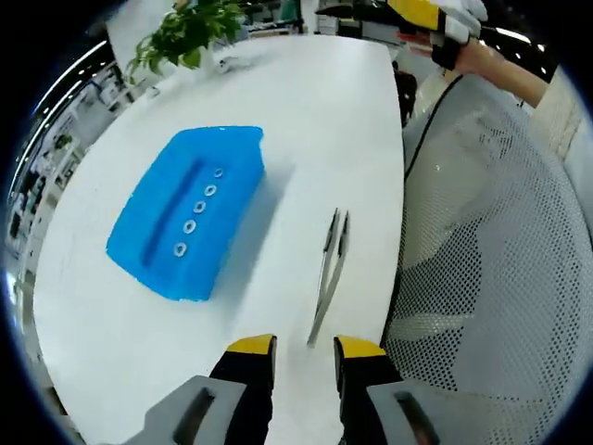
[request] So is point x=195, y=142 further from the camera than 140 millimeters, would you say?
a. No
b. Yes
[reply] b
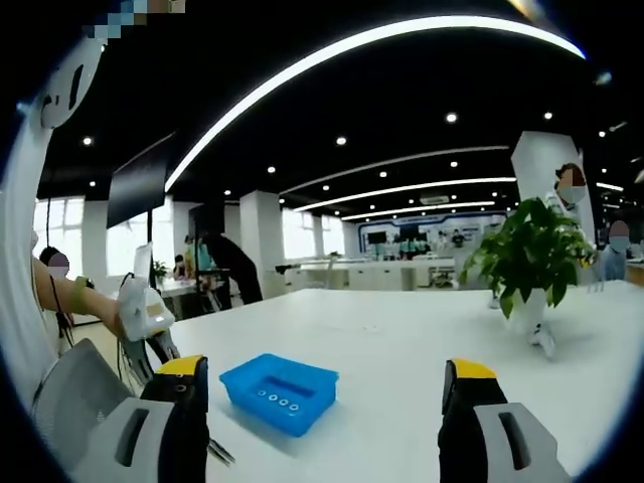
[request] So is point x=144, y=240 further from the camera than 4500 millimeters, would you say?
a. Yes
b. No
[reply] b
